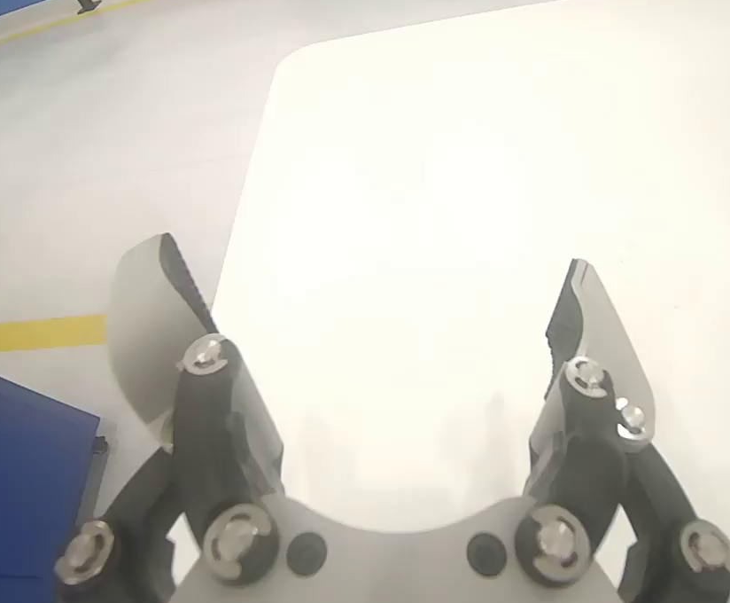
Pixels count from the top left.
1. From the camera's point of view, is the surface at (298, 247) more than 150 mm away? Return JSON.
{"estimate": true}
2. In terms of distance to the camera, which is greater: the surface at (575, 35) or the surface at (95, 290)? Return JSON.
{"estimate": "surface at (95, 290)"}
3. The surface at (658, 266) is how far from the camera, in millimeters? Return JSON.
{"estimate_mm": 259}
4. If you stretched a string from the surface at (181, 79) straight to the surface at (520, 450), how long would it be, in millimeters? Return JSON.
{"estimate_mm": 2426}
